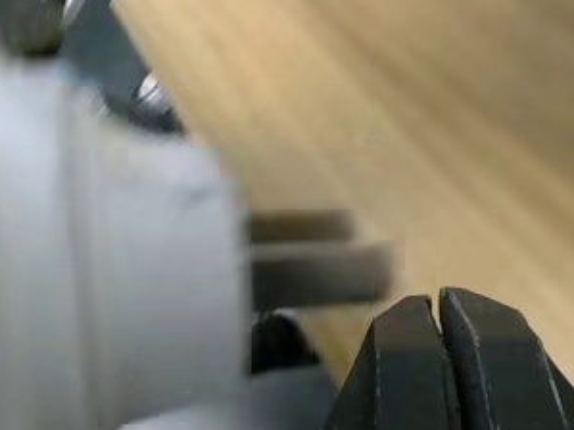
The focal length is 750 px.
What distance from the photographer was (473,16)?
0.355m

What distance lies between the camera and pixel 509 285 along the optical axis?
0.969ft

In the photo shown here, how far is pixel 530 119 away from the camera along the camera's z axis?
311 millimetres

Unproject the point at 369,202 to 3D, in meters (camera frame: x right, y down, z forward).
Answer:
(0.041, -0.005, 0.369)

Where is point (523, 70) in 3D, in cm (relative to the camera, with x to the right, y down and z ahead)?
(10.4, -6.3, 32.2)

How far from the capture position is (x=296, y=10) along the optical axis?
464 mm

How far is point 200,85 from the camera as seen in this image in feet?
1.709

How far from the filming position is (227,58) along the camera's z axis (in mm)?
507

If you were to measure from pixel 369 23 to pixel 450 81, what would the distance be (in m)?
0.077

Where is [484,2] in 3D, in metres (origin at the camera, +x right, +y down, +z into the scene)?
(0.094, -0.101, 0.352)

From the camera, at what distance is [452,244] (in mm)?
323

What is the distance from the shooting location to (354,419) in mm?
71

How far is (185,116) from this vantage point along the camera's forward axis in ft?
1.724
